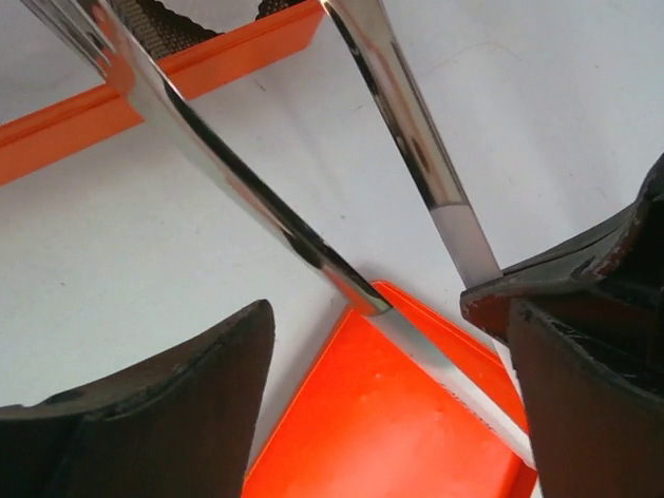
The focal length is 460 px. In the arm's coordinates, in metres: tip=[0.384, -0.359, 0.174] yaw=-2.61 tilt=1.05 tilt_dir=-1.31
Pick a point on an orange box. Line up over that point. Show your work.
Orange box: pixel (24, 145)
Going straight down, the gripper lands at: (390, 308)
Gap right in the image: about -0.133 m
Gap up in the image: about 0.074 m
Image right, in the arm's axes = (cos(yaw), sin(yaw)) = (cos(-2.61), sin(-2.61)) = (-0.862, -0.507)
Image up, in the arm's axes = (-sin(yaw), cos(yaw)) = (0.507, -0.862)
Move = gap right * image right + gap up * image up = -0.133 * (-0.862, -0.507) + 0.074 * (0.507, -0.862) = (0.152, 0.004) m
New position = tip + move = (0.384, -0.359) + (0.152, 0.004) = (0.536, -0.355) m
Length of the move = sqrt(0.152^2 + 0.004^2) = 0.152 m
Lined up to begin with (within 0.02 m)? 0.152 >= 0.02, so no
